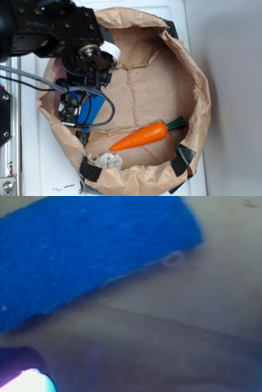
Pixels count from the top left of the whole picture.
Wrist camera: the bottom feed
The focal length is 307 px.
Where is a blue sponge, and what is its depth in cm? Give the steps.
Pixel: (67, 248)
Opposite edges: (41, 198), (84, 294)
Size in pixels = √((84 - 41)² + (294 - 198)²) = 105 px
True size ≈ 2.7 cm
Depth = focal length × true size / size in pixels = 307 × 2.7 / 105 = 7.9 cm
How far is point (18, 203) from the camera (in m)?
0.096
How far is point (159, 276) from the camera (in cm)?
9.7
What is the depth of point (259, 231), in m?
0.092
